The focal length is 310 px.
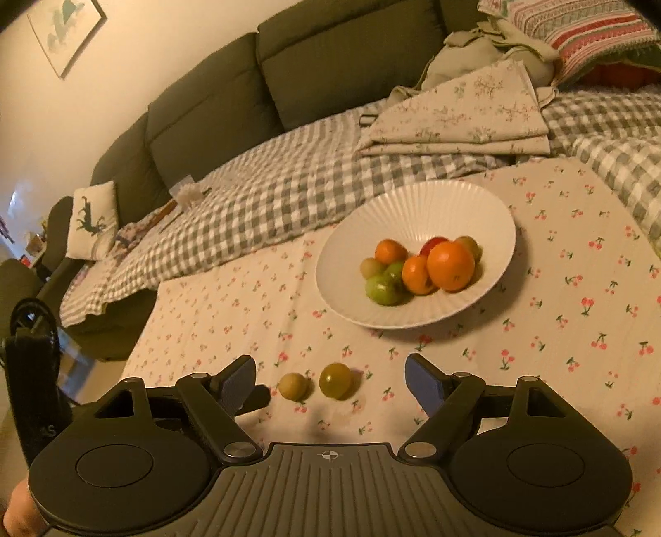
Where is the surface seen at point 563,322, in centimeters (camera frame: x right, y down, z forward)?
(19.2, 3.0, 20.1)

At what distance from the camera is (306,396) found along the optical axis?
0.283 meters

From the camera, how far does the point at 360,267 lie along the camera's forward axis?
0.317 metres

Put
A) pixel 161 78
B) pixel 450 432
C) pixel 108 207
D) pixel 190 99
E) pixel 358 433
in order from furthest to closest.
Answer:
1. pixel 108 207
2. pixel 161 78
3. pixel 190 99
4. pixel 358 433
5. pixel 450 432

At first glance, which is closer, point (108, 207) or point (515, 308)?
point (515, 308)

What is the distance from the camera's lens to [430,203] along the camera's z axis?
1.144 ft

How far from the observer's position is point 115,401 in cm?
6.7

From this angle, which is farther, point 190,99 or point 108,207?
point 108,207

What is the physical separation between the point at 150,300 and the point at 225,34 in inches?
41.16

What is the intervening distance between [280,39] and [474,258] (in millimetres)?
955

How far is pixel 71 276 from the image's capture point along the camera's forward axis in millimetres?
1190

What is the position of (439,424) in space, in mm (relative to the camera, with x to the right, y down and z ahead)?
(26, 33, 66)

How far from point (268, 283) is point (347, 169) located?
0.715 feet

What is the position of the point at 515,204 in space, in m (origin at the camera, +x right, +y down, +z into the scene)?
(0.216, -0.096, 0.307)

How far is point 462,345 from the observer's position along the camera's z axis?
242 millimetres

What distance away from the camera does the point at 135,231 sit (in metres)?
0.968

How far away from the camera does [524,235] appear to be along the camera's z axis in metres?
0.276

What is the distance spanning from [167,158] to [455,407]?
1311 millimetres

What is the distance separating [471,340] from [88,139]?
196.0 centimetres

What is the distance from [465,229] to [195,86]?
1.110 meters

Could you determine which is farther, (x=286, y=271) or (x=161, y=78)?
(x=161, y=78)

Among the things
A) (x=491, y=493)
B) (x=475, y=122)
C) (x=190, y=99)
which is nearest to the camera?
(x=491, y=493)

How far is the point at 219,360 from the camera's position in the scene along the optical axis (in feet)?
1.243
